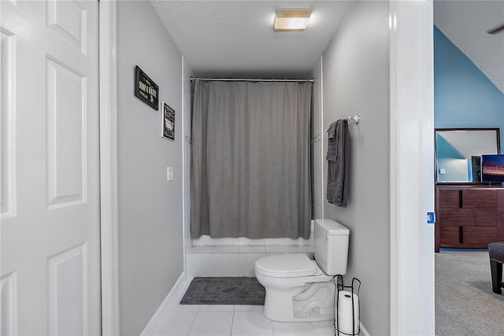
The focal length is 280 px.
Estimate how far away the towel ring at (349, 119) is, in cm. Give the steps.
Edge pixels: (325, 129), (360, 118)
Physical span ≈ 25.0 cm
Apparent span = √((360 - 325)² + (129 - 118)²) = 37 px
Depth = focal length · physical span / apparent span = 280 · 25.0 / 37 = 189.2 cm
